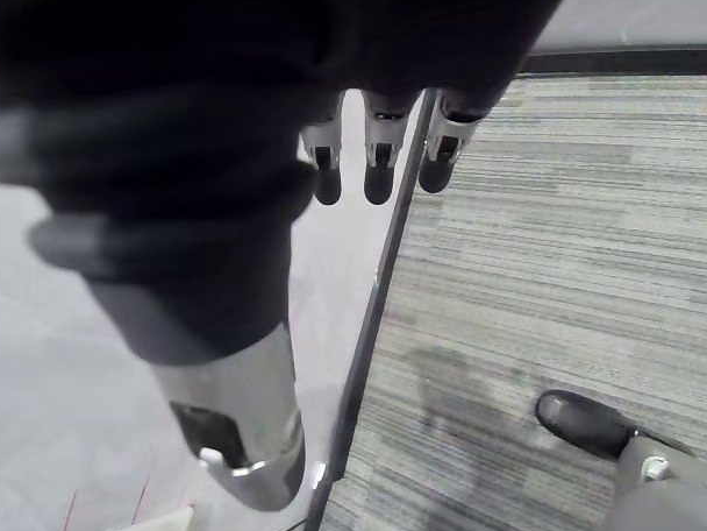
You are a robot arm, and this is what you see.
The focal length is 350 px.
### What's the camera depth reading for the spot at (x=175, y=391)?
6.8 cm

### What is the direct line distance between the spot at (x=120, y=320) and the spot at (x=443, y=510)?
65.0 cm

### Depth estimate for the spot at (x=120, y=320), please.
6.0 cm

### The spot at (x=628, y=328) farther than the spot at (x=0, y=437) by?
33.1 cm

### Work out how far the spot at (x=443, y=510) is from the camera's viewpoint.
55.3 cm

